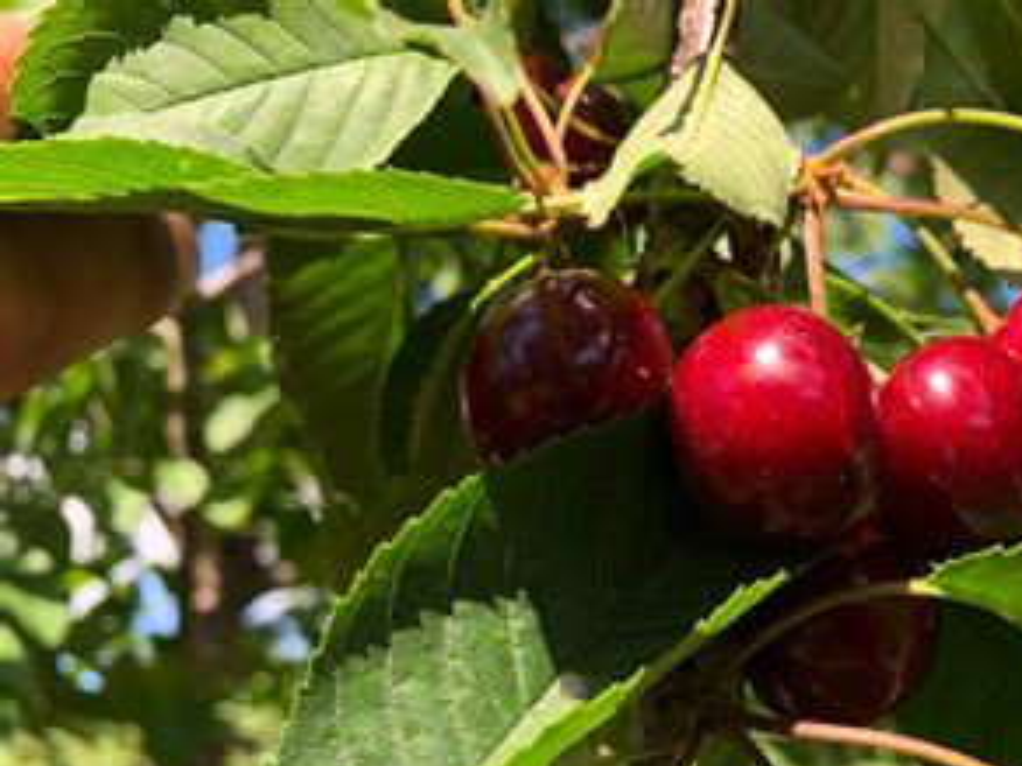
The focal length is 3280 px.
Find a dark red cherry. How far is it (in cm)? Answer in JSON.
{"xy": [775, 428], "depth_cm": 33.9}
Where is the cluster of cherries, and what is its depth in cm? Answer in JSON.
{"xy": [827, 445], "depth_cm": 34.1}
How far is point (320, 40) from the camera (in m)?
0.364
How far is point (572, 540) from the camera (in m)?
0.339
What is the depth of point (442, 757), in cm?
32.6
